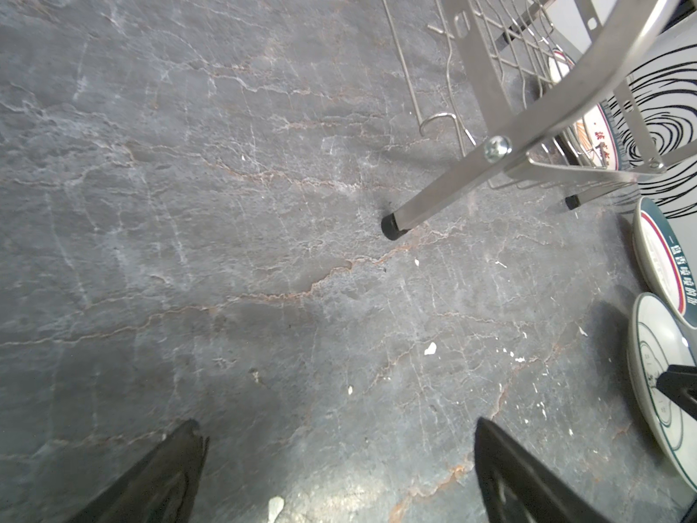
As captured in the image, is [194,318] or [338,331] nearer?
[194,318]

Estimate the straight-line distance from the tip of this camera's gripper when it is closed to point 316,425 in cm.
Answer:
5.0

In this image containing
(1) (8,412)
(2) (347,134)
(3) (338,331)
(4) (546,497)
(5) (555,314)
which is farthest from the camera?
(5) (555,314)

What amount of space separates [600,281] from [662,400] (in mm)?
145

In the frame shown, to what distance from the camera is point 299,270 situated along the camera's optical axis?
0.504 ft

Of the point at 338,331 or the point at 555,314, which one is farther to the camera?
the point at 555,314

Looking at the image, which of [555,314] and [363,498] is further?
[555,314]

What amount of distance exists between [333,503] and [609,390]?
0.321 meters

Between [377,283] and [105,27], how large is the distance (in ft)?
0.585

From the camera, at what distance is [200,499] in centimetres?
10.7

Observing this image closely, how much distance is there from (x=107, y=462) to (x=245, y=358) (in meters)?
0.054

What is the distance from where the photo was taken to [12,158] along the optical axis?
104 millimetres

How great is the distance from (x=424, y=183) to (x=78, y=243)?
20.7cm

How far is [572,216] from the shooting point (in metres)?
0.369

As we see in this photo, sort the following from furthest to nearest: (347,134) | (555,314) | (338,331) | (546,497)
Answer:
1. (555,314)
2. (347,134)
3. (338,331)
4. (546,497)

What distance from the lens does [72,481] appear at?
0.299 feet

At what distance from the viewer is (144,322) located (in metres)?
0.112

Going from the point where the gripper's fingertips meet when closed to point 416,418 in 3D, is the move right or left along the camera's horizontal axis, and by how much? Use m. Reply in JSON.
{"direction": "right", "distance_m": 0.042}

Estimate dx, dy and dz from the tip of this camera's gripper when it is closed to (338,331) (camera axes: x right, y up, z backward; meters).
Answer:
(-0.002, 0.017, -0.063)

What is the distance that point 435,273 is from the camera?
209 millimetres

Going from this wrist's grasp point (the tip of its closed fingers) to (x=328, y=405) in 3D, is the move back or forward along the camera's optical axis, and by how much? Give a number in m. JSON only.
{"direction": "forward", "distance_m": 0.050}

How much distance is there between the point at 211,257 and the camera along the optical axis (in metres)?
0.132

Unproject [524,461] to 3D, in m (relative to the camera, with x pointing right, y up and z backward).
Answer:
(0.043, -0.046, -0.073)

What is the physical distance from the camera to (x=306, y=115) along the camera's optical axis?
0.602 ft

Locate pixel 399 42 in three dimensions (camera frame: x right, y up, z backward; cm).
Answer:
(4.5, 18.1, -26.2)

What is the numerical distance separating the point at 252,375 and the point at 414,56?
0.927 feet

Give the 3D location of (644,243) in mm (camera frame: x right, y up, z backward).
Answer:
(414, 24, -421)
